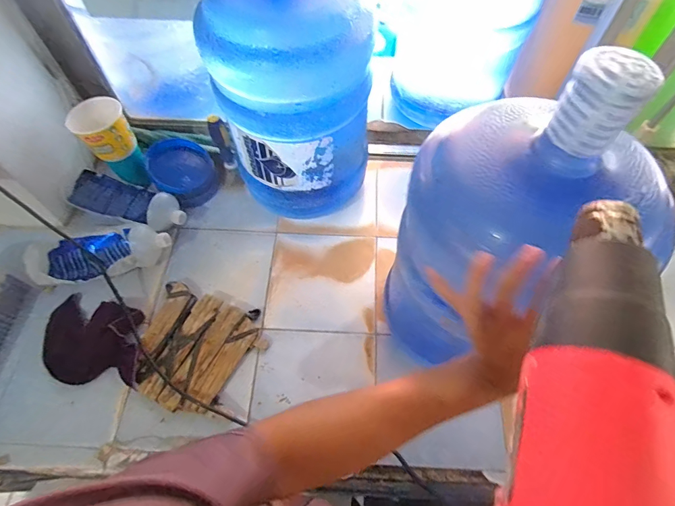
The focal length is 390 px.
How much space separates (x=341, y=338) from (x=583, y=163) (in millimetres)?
460

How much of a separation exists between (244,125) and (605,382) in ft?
1.80

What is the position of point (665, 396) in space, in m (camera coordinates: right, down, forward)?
(0.152, 0.066, 0.178)

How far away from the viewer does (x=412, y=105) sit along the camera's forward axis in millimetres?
853

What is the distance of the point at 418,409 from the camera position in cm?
39.0

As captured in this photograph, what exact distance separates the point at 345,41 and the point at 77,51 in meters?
0.54

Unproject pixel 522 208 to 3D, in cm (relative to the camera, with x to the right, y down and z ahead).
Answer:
(18.2, -4.3, 37.9)

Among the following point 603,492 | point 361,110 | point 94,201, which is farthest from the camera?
point 94,201

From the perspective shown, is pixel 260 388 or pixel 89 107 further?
pixel 89 107

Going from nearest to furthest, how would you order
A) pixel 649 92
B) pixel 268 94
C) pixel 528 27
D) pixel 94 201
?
pixel 649 92
pixel 268 94
pixel 528 27
pixel 94 201

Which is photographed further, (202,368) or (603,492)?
(202,368)

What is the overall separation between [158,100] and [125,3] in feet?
0.62

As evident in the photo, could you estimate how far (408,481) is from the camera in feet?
1.88

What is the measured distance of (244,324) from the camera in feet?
2.20

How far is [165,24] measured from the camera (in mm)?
711

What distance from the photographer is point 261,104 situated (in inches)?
21.41

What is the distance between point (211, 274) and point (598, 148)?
635mm

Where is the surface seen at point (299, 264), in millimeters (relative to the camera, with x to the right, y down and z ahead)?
(-74, 22, 753)

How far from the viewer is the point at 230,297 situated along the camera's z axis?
71.1cm

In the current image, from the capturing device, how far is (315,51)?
489mm

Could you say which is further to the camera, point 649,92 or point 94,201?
point 94,201

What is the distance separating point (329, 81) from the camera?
1.743ft

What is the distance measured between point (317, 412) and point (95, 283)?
52.7cm
